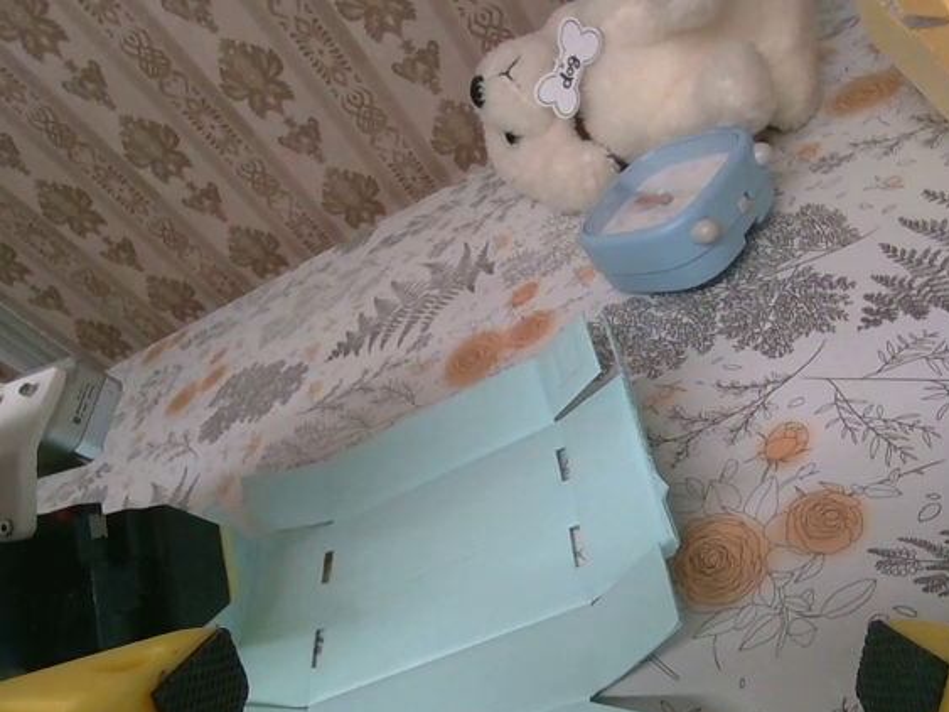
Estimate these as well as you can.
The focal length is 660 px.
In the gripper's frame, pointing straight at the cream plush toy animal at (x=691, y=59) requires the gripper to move up.
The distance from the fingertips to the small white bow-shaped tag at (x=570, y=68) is 38.6 cm.
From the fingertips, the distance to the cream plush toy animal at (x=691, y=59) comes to 35.8 cm.
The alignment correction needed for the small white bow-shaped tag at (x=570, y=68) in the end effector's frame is 1.8 cm to the right and 8.8 cm up.
